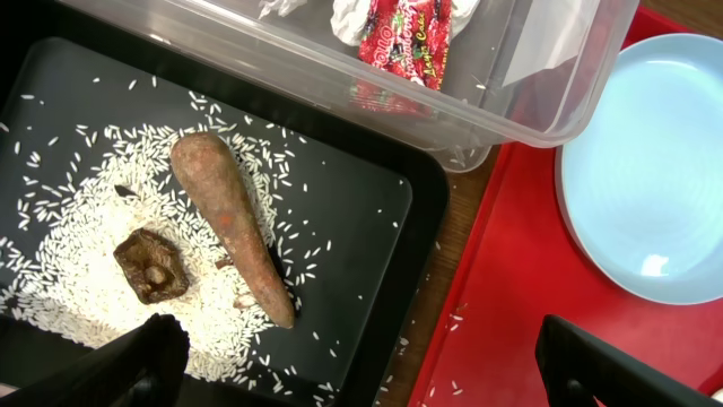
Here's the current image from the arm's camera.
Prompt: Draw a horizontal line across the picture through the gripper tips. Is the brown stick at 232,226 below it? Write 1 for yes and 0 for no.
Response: 0

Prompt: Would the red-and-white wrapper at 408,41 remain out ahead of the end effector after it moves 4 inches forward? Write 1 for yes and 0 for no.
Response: 1

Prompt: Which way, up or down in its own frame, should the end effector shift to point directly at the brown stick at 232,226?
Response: down

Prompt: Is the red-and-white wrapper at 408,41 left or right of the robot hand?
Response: right

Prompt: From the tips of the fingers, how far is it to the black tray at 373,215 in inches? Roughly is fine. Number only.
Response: 6

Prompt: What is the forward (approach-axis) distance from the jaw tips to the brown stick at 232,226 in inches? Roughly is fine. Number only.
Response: 4

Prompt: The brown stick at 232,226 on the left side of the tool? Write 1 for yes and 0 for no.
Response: 1

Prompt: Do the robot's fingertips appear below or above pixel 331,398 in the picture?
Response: above

